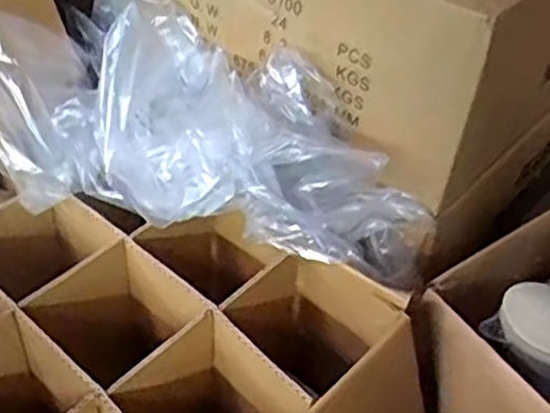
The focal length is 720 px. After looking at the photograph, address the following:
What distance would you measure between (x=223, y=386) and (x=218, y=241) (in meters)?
0.172

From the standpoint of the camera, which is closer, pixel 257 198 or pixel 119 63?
pixel 119 63

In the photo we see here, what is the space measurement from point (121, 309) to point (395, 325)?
0.847ft

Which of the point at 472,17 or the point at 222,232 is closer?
the point at 472,17

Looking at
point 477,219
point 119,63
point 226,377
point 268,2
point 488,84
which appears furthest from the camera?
point 477,219

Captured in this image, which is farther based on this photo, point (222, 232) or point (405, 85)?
point (222, 232)

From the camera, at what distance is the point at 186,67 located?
2.550ft

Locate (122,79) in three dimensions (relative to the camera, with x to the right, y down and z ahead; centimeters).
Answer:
(-11.4, -9.6, 53.6)

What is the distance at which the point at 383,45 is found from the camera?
24.41 inches

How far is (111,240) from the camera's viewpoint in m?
0.636

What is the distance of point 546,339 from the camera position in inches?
26.42

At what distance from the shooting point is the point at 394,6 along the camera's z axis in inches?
23.21

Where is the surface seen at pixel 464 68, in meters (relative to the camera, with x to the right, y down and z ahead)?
(0.156, -0.114, 0.592)

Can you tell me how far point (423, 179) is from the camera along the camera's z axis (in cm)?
69.0

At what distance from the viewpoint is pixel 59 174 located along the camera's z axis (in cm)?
65.1

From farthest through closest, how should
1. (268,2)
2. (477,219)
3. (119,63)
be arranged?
(477,219), (268,2), (119,63)

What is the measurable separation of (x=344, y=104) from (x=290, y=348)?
0.827ft

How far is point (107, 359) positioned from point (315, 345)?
248mm

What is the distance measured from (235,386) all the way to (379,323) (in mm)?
134

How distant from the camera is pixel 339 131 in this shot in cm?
70.7

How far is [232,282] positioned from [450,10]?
371 millimetres

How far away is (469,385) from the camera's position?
644 millimetres

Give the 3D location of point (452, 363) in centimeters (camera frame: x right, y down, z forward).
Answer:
(16.1, 14.3, 65.8)
